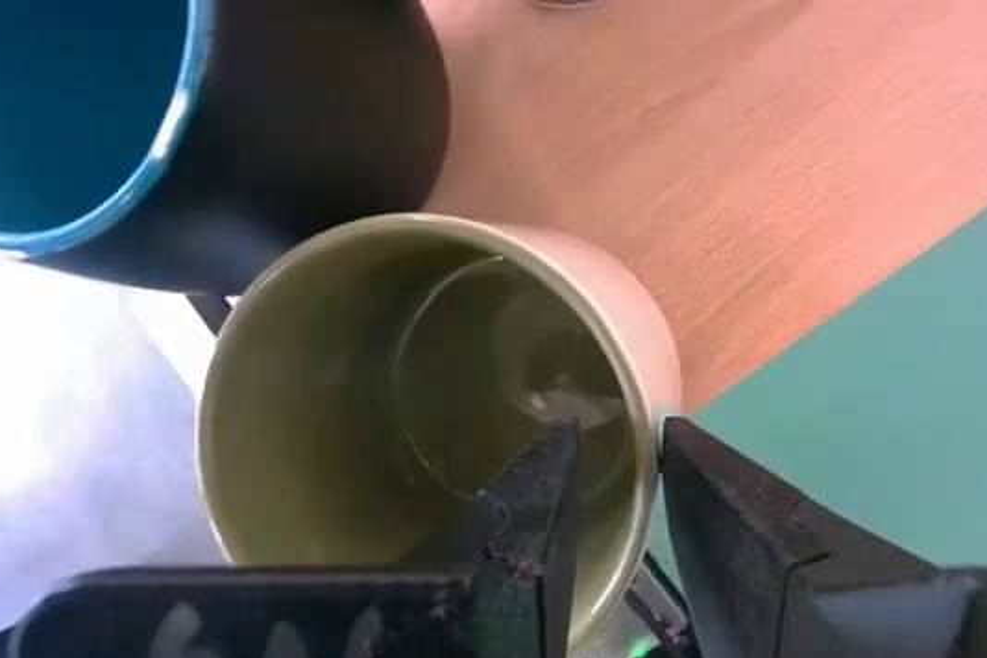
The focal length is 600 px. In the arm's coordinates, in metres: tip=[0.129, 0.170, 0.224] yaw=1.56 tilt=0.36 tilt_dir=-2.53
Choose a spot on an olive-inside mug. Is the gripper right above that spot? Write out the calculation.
Olive-inside mug: pixel (437, 331)
Going straight down, the gripper lands at: (658, 382)
Offset right in the picture ≈ -0.060 m
Offset up in the picture ≈ 0.017 m
Picture right, in the arm's axes = (cos(yaw), sin(yaw)) = (cos(1.56), sin(1.56)) = (0.011, 1.000)
Picture up, in the arm's axes = (-sin(yaw), cos(yaw)) = (-1.000, 0.011)
Move = offset right × picture right + offset up × picture up = -0.060 × (0.011, 1.000) + 0.017 × (-1.000, 0.011) = (-0.018, -0.060) m
Target = tip + move = (0.129, 0.170) + (-0.018, -0.060) = (0.111, 0.110) m
Length of the move = √((-0.018)² + (-0.060)²) = 0.063 m
Lined up (within 0.02 m)? 0.063 ≥ 0.02, so no
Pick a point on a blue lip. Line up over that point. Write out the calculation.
Blue lip: pixel (47, 241)
Going straight down, the gripper lands at: (658, 382)
Offset right in the picture ≈ -0.100 m
Offset up in the picture ≈ 0.037 m
Picture right, in the arm's axes = (cos(yaw), sin(yaw)) = (cos(1.56), sin(1.56)) = (0.011, 1.000)
Picture up, in the arm's axes = (-sin(yaw), cos(yaw)) = (-1.000, 0.011)
Move = offset right × picture right + offset up × picture up = -0.100 × (0.011, 1.000) + 0.037 × (-1.000, 0.011) = (-0.038, -0.100) m
Target = tip + move = (0.129, 0.170) + (-0.038, -0.100) = (0.091, 0.070) m
Length of the move = √((-0.038)² + (-0.100)²) = 0.107 m
Lined up before the move (within 0.02 m)? 0.107 ≥ 0.02, so no
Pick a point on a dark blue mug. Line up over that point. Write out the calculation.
Dark blue mug: pixel (198, 128)
Going straight down, the gripper lands at: (658, 382)
Offset right in the picture ≈ -0.072 m
Offset up in the picture ≈ 0.056 m
Picture right, in the arm's axes = (cos(yaw), sin(yaw)) = (cos(1.56), sin(1.56)) = (0.011, 1.000)
Picture up, in the arm's axes = (-sin(yaw), cos(yaw)) = (-1.000, 0.011)
Move = offset right × picture right + offset up × picture up = -0.072 × (0.011, 1.000) + 0.056 × (-1.000, 0.011) = (-0.057, -0.071) m
Target = tip + move = (0.129, 0.170) + (-0.057, -0.071) = (0.072, 0.099) m
Length of the move = √((-0.057)² + (-0.071)²) = 0.091 m
Lined up before the move (within 0.02 m)? 0.091 ≥ 0.02, so no
